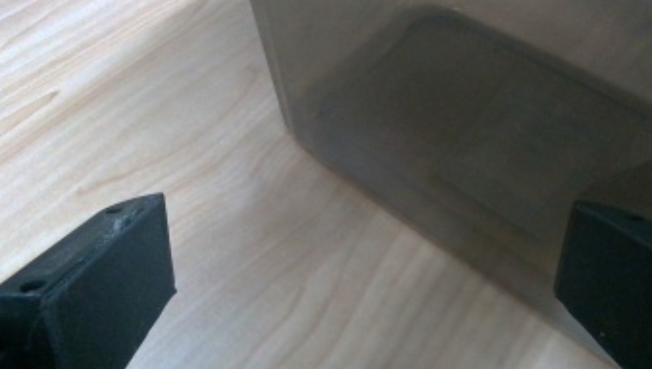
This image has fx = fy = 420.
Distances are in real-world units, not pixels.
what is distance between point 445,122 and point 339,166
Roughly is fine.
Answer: Close to 7 centimetres.
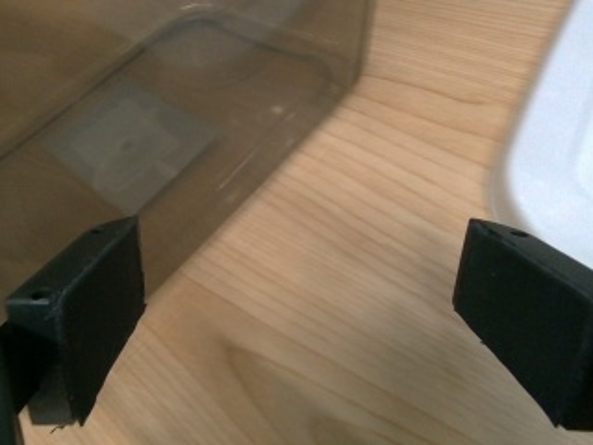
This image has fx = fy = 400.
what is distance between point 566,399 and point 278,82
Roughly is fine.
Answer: Close to 16 centimetres.
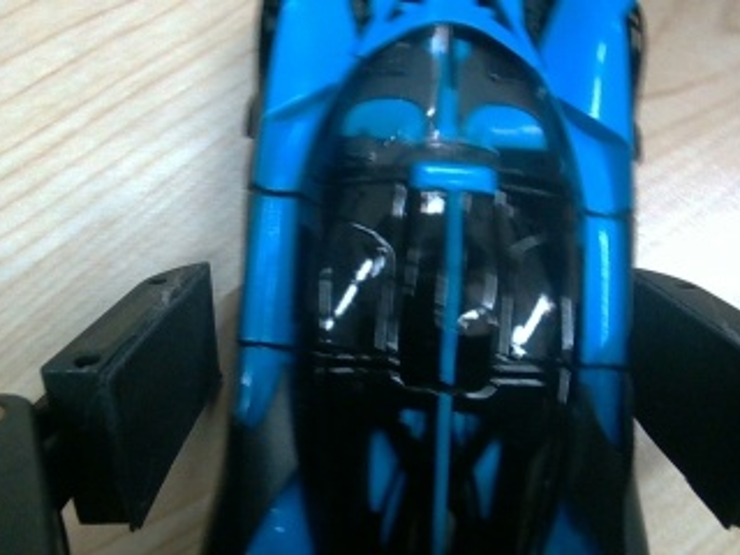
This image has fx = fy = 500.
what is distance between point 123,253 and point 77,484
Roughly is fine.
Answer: Close to 5 centimetres.
